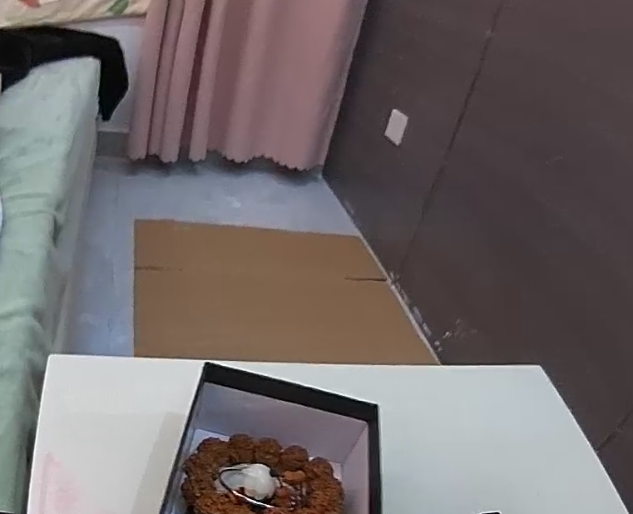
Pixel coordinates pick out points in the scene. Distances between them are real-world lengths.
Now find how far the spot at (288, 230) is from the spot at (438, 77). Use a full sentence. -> The vector from the spot at (438, 77) to the spot at (288, 230) has a length of 0.6 m.
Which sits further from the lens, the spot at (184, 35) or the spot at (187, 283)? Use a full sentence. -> Looking at the spot at (187, 283) and the spot at (184, 35), the one further back is the spot at (184, 35).
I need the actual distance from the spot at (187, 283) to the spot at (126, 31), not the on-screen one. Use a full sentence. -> The vector from the spot at (187, 283) to the spot at (126, 31) has a length of 0.9 m.
